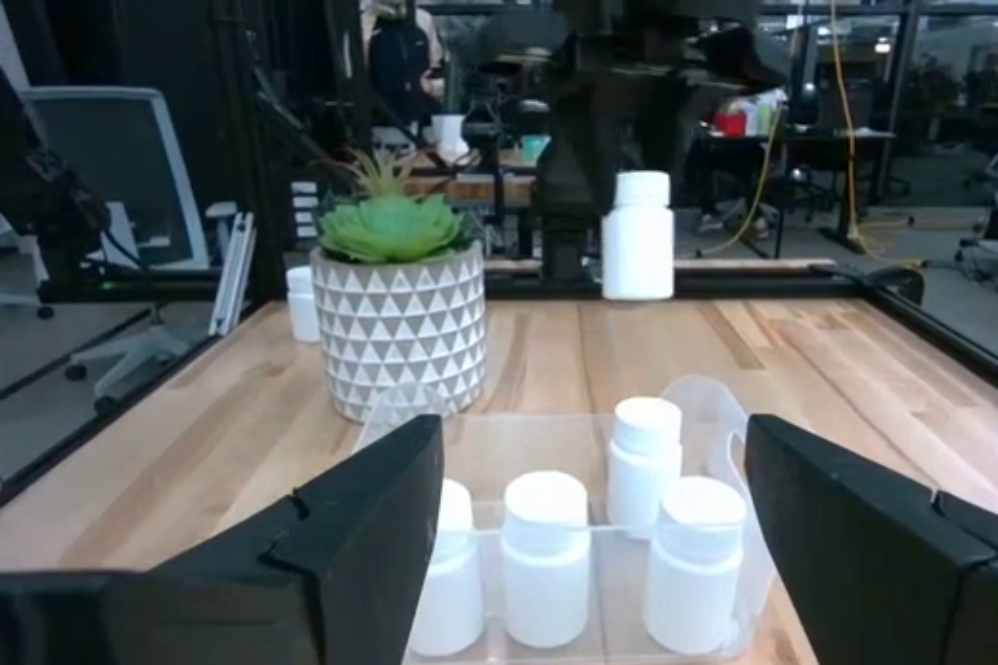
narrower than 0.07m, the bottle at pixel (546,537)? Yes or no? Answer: Yes
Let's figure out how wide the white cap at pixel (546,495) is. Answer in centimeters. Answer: Approximately 3.4cm
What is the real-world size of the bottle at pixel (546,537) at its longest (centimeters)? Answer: Approximately 7.6cm
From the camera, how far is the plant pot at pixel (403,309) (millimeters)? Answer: Approximately 437mm
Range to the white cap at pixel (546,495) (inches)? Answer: Approximately 10.4in
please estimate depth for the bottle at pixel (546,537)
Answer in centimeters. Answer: Approximately 24.8cm
